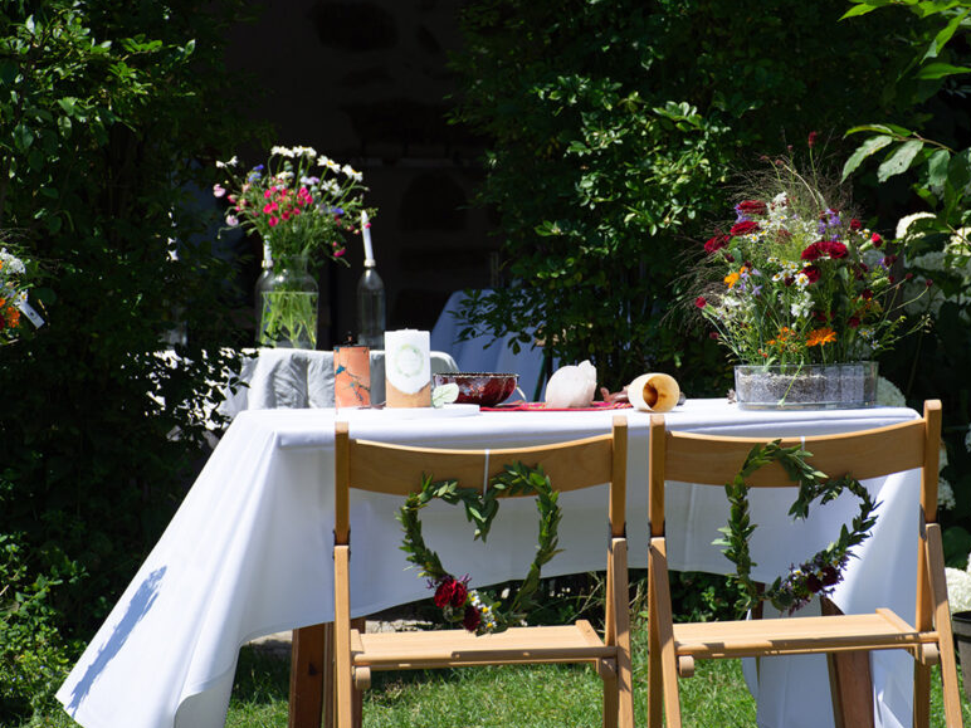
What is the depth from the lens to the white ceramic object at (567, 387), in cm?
548.4
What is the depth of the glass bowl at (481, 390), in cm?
556.6
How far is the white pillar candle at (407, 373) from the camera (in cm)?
527.0
